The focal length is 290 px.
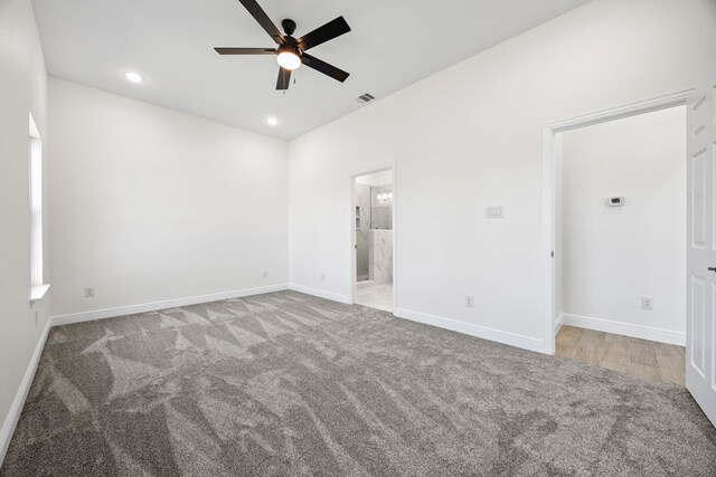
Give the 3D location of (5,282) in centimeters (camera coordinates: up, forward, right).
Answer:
(-25, 161, -199)

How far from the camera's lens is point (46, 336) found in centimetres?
307

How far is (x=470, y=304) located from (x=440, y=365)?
3.19ft

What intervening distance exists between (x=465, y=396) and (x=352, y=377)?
0.83 metres

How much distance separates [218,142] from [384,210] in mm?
4206

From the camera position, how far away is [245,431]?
1.64 meters

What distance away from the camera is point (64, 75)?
3.41 m

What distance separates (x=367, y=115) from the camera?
4.25 metres

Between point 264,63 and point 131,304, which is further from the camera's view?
point 131,304

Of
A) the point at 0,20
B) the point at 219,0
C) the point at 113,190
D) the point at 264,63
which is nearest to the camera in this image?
the point at 0,20

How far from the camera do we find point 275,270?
18.4ft

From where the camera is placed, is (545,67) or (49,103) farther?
(49,103)

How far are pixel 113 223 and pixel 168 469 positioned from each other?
372 cm

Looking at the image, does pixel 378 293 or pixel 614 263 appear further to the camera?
pixel 378 293

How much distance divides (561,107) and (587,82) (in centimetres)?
24

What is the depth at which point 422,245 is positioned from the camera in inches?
142

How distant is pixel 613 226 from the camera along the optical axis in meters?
3.22

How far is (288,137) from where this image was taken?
5.63m

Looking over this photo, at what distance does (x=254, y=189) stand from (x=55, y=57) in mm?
2799

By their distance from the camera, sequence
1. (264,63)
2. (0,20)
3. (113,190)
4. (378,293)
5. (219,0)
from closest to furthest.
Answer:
1. (0,20)
2. (219,0)
3. (264,63)
4. (113,190)
5. (378,293)

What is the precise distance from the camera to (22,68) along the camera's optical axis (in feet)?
6.91

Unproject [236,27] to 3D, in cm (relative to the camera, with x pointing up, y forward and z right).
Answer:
(191, 259, -110)

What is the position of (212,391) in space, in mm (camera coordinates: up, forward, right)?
(-1105, 2064, -1053)
